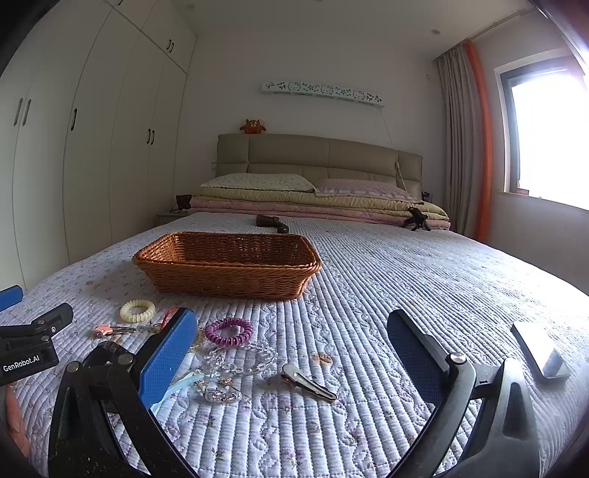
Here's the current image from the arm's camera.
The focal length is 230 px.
What's the camera depth reading for the surface at 124,133?
111 centimetres.
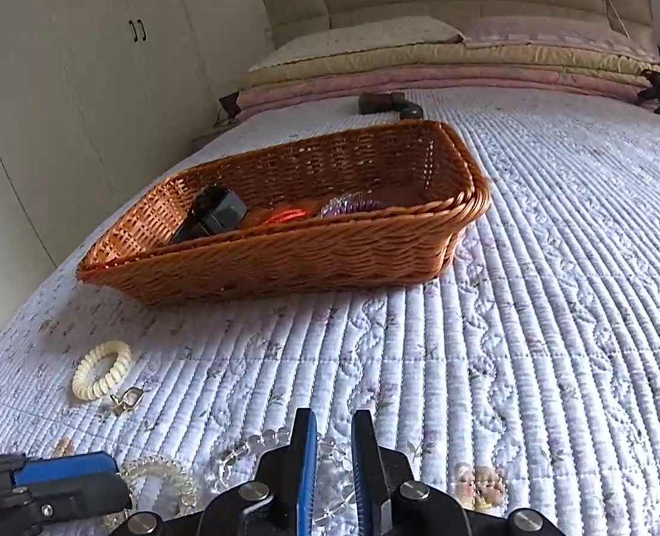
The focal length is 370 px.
What's the camera depth reading for the surface at 163,163?
158 centimetres.
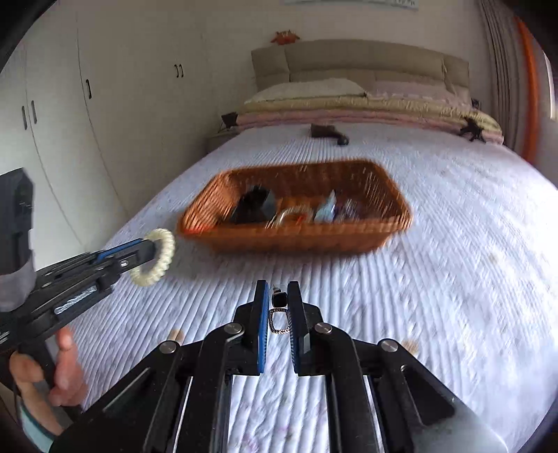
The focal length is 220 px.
What's the camera depth reading for the surface at 152,334?
20 centimetres.
